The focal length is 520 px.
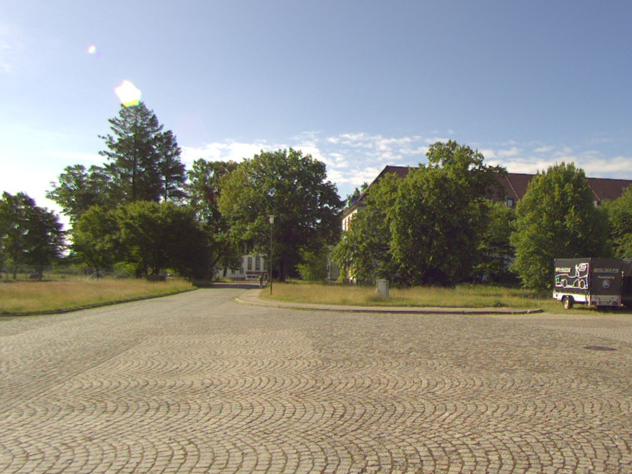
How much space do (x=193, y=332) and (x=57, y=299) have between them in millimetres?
14094

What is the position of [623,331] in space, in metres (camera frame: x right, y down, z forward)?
(8.18, 2.40, 12.93)

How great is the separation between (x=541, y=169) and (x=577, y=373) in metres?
48.4

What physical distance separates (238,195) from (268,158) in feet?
23.4

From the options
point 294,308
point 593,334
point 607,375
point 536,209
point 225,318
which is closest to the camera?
point 607,375

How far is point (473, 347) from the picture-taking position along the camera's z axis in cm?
1031

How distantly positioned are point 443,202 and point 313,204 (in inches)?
1321

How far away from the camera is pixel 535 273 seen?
156 ft

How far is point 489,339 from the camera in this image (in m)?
11.6

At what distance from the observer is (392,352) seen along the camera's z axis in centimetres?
970

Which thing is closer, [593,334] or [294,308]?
[593,334]

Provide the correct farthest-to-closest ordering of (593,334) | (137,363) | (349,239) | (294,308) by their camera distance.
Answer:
(349,239) → (294,308) → (593,334) → (137,363)

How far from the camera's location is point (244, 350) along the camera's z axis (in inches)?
393

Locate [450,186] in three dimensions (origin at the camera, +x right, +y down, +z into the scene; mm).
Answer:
(10769, -3921, 40981)

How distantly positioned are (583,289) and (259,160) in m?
54.6

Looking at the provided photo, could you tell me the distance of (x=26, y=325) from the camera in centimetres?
1569

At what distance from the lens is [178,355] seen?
30.6ft

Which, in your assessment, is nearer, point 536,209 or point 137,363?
point 137,363

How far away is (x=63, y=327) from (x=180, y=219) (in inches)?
2362

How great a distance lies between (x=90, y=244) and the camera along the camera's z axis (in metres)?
75.1

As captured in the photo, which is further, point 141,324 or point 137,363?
point 141,324

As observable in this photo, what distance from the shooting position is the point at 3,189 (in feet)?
242

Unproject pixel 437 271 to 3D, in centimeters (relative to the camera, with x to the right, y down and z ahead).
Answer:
(1069, 286, 4475)
